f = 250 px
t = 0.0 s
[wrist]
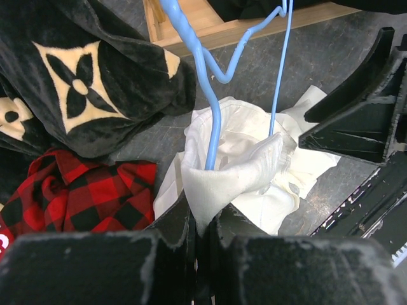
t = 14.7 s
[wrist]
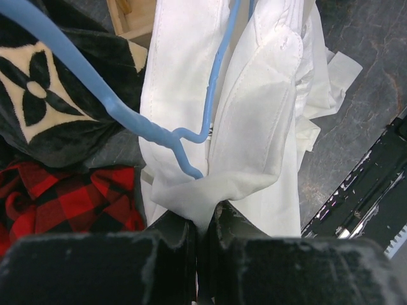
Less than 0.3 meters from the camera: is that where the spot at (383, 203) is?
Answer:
no
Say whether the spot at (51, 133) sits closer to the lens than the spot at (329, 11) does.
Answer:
yes
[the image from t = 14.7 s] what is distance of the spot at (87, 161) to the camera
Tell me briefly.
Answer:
Looks like 0.472 meters.
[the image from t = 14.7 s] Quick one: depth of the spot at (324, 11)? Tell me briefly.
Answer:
Roughly 0.473 meters from the viewpoint.
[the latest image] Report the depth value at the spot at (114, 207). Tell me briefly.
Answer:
About 0.386 meters from the camera.
